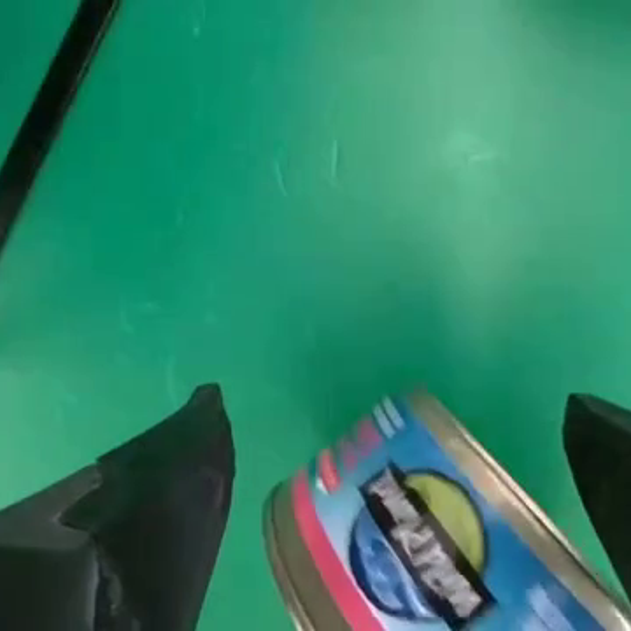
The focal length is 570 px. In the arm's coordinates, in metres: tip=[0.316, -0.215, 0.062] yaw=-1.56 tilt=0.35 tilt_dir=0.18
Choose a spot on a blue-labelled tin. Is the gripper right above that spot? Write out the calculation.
Blue-labelled tin: pixel (423, 528)
Where the gripper would land: (403, 415)
Offset right in the picture ≈ 0.004 m
Offset up in the picture ≈ -0.017 m
Picture right, in the arm's axes = (cos(yaw), sin(yaw)) = (cos(-1.56), sin(-1.56)) = (0.011, -1.000)
Picture up, in the arm's axes = (-sin(yaw), cos(yaw)) = (1.000, 0.011)
Move = offset right × picture right + offset up × picture up = 0.004 × (0.011, -1.000) + (-0.017) × (1.000, 0.011) = (-0.017, -0.004) m
Target = tip + move = (0.316, -0.215) + (-0.017, -0.004) = (0.299, -0.219) m
Length of the move = √((-0.017)² + (-0.004)²) = 0.017 m
Lined up (within 0.02 m)? 0.017 < 0.02, so yes
